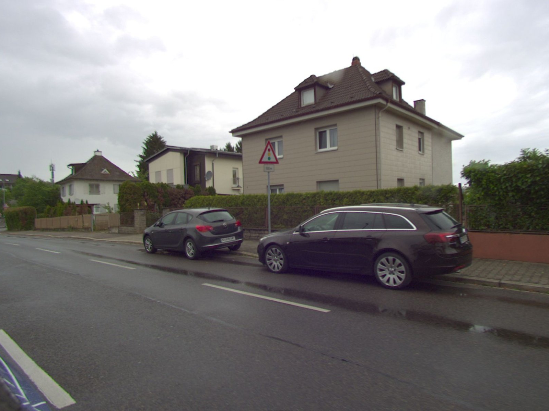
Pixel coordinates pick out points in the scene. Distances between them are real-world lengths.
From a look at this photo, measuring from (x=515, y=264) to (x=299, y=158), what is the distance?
525 inches

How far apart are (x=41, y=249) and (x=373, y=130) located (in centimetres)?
1574

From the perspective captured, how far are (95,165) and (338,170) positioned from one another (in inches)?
1667

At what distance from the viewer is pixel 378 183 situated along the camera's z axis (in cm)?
1635

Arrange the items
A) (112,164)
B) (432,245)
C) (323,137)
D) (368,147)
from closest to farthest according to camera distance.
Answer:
(432,245)
(368,147)
(323,137)
(112,164)

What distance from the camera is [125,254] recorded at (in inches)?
475

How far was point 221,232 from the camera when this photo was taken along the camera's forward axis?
10.2 m

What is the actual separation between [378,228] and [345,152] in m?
11.7

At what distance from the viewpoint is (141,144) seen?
254 feet

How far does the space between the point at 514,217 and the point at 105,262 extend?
429 inches

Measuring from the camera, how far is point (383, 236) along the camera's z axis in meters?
6.09

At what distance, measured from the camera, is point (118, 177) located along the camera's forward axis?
49.0m

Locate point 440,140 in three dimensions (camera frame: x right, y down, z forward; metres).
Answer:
(11.89, -4.53, 24.23)

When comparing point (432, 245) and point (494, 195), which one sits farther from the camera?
point (494, 195)

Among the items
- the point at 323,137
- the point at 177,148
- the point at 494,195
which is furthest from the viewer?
the point at 177,148

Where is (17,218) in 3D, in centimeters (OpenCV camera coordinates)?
(-2885, 141, 3917)

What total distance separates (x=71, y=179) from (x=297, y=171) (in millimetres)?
36871

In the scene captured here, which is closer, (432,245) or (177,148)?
(432,245)

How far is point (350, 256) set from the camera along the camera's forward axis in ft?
21.6

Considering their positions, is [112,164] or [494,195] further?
[112,164]

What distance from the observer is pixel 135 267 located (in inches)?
846

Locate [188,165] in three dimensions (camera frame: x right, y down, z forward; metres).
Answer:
(-8.77, -4.01, 35.37)

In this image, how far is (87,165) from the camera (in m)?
48.0
